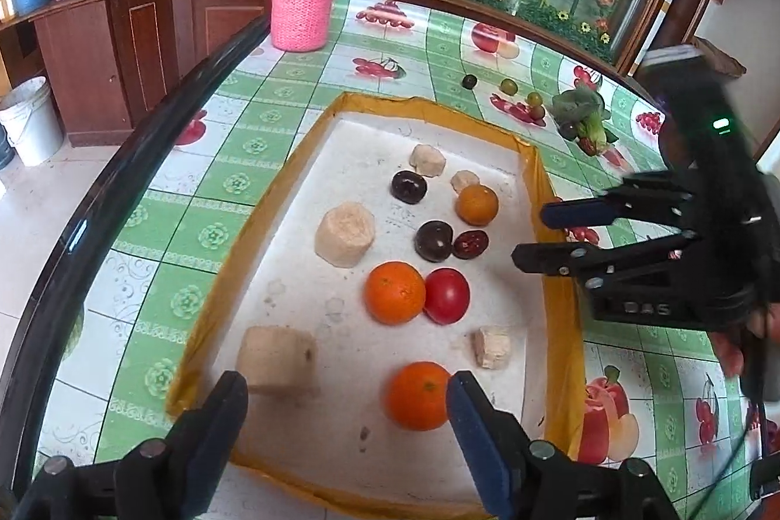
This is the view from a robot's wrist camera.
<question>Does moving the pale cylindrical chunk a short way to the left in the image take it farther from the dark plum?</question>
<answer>yes</answer>
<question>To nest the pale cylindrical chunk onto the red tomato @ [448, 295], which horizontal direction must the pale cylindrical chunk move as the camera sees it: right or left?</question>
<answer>right</answer>
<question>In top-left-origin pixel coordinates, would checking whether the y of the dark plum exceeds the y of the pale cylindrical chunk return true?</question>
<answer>no</answer>
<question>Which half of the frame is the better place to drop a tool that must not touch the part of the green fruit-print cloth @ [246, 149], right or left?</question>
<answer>right</answer>
